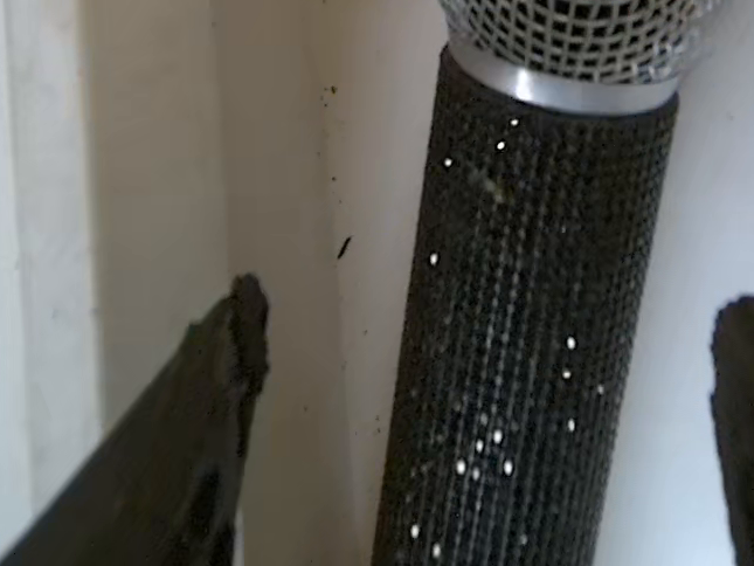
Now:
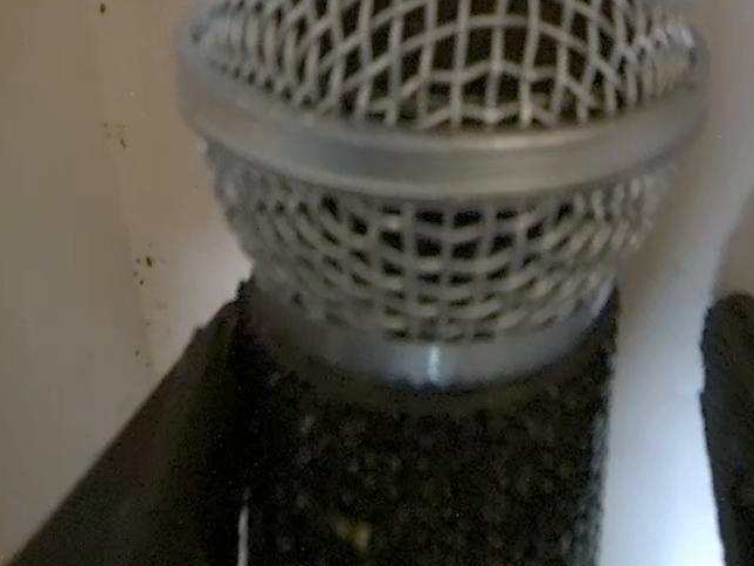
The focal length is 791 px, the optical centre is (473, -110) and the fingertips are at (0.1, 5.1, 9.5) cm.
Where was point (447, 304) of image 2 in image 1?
[568, 46]
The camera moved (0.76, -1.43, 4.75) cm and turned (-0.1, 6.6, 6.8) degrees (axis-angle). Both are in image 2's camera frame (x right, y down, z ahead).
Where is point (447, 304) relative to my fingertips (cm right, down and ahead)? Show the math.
Same point in image 1: (568, 46)
Lens distortion: small
Corrected for the turn = (568, 46) rotated by (0.1, -6.6, -6.8) degrees = (494, 36)
Shift in y = 36 - 304 = -268 px
Pixels from centre = 36 - (-110) = 146 px
Depth = (focal length × move down - pixels from centre × move ahead) / shift = (791 × (-1.43) - 146 × 4.75) / (-268) = (-1131.13 - 693.5) / (-268) = -1824.63 / (-268) = 6.8 cm
Right of the camera ≈ -0.2 cm
Down from the camera ≈ 3.3 cm
From the fingertips = (right, down, depth) - fingertips = (-0.2, 3.3, 6.8) - (0.1, 5.1, 9.5) = (-0.3, -1.8, -2.7) cm
Between the fingers? no
